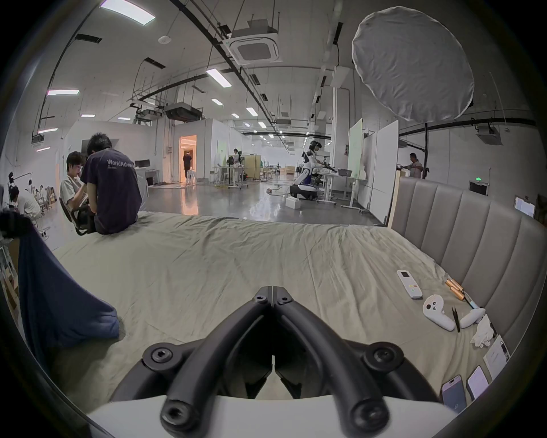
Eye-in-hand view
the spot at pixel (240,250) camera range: 61.5 cm.
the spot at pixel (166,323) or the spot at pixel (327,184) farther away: The spot at pixel (327,184).
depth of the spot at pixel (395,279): 42.8 cm.
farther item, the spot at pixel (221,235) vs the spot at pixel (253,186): The spot at pixel (253,186).
